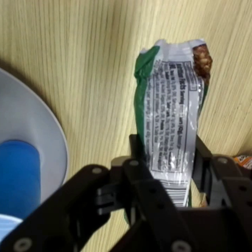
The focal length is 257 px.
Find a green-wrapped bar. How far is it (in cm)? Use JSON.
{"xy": [169, 105], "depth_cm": 12.9}
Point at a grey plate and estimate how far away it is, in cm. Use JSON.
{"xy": [6, 102], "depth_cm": 28.3}
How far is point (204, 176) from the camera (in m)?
0.136
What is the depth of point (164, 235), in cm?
7.4
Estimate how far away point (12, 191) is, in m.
0.229
